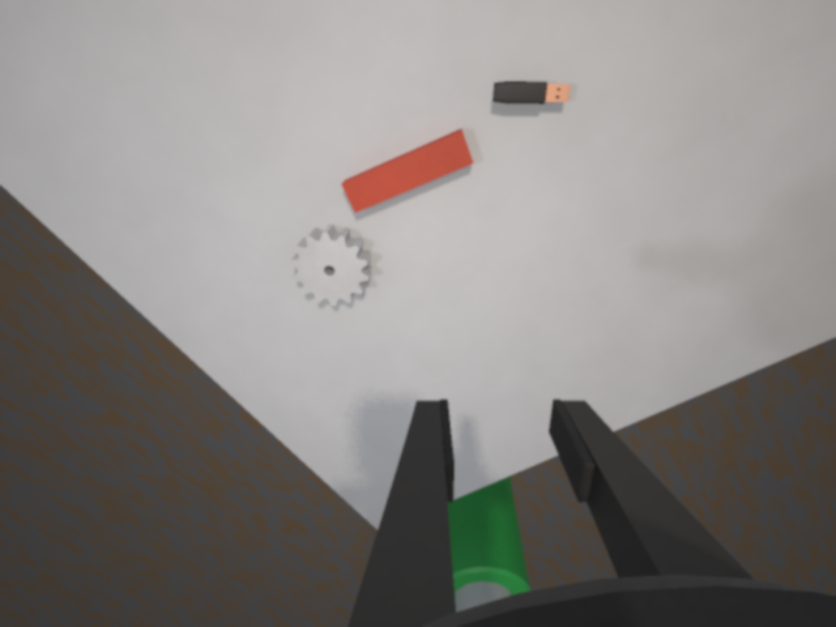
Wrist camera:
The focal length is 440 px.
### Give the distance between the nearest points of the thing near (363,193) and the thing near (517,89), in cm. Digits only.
2.1

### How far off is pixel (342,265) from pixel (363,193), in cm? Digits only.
4.5

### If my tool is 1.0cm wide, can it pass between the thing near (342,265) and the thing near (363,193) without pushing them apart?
yep

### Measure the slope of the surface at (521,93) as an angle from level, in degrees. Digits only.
0

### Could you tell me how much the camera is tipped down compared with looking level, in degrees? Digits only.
62

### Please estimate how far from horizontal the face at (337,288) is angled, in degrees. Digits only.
0

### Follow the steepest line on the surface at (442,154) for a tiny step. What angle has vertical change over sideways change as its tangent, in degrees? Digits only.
0

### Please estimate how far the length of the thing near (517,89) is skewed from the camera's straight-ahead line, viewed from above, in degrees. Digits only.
86

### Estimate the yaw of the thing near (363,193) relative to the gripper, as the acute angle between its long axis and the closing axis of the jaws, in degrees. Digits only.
23

